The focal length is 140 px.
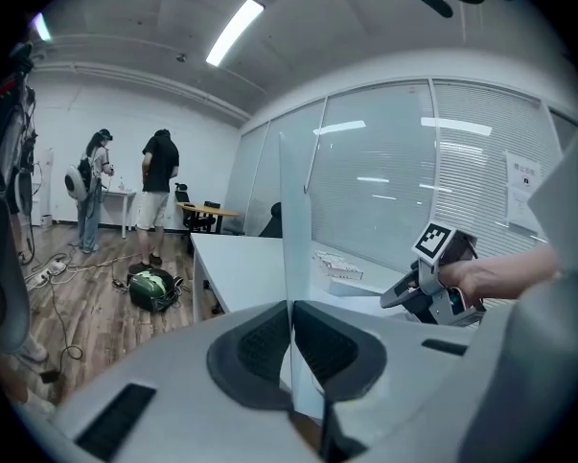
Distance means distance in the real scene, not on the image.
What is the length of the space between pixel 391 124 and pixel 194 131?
334.4 cm

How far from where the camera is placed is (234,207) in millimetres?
2648

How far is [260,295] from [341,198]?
3.619 ft

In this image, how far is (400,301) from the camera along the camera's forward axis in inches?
8.13

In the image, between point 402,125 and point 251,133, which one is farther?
point 251,133

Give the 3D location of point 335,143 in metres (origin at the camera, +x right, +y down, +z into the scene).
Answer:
(0.450, -0.866, 1.259)

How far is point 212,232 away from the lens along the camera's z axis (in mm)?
2392

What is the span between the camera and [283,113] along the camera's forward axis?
183.3 centimetres

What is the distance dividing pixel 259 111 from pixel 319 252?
3133 millimetres

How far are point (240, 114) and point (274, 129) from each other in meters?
1.305

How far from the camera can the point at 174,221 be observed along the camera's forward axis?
2.513 metres

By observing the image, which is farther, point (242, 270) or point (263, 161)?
point (263, 161)

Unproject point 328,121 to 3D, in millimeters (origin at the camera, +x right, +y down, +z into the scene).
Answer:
(426, -1198, 1322)

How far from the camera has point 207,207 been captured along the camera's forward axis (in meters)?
2.171

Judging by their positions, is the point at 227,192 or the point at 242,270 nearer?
the point at 242,270

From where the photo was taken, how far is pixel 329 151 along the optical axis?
1304mm

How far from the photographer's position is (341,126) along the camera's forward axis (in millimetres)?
1212

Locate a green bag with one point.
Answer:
(152, 288)
